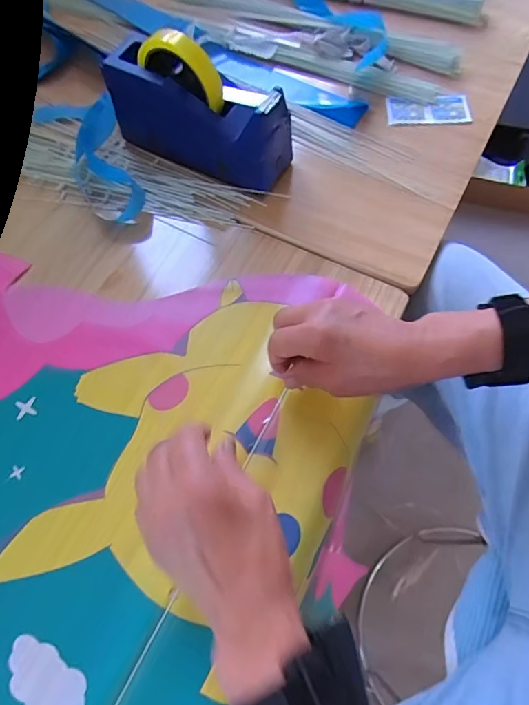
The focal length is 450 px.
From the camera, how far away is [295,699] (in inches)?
8.68

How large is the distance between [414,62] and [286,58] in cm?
16.7

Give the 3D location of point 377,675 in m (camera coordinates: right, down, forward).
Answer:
(0.188, 0.535, 0.741)

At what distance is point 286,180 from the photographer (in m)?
0.525

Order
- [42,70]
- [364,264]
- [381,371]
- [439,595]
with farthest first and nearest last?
[439,595], [42,70], [364,264], [381,371]

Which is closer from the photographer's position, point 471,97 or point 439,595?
point 471,97

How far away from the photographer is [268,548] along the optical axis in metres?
0.265

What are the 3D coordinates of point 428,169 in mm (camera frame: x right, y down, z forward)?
(190, -212, 518)

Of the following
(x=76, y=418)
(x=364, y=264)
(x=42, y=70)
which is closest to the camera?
(x=76, y=418)

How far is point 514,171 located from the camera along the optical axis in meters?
1.130

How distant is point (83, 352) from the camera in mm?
443

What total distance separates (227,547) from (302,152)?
451mm

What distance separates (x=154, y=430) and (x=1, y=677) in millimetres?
213

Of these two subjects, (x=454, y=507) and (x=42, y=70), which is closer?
(x=42, y=70)

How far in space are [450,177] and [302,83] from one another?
0.235 metres

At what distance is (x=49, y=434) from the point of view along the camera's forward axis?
0.414 metres

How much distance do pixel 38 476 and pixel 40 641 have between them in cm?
12.8

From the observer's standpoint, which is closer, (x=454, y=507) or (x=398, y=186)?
(x=398, y=186)

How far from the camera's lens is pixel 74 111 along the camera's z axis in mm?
562

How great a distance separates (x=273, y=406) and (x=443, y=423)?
24.4 centimetres

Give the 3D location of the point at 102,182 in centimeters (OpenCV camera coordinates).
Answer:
(-18.8, -19.7, 51.8)

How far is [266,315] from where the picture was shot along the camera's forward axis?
444 millimetres

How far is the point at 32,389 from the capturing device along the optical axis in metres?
0.432
